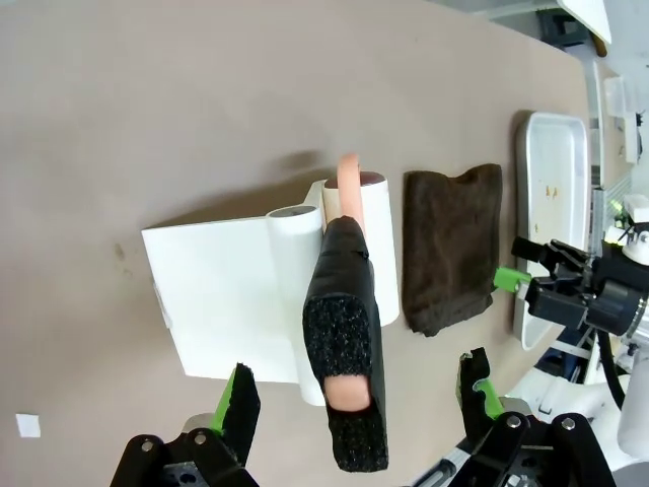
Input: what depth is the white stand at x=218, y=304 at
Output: 202 mm
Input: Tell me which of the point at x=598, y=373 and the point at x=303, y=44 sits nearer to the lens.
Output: the point at x=303, y=44
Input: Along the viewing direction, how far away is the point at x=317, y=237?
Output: 165 mm
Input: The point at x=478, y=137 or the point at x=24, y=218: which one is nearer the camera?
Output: the point at x=24, y=218
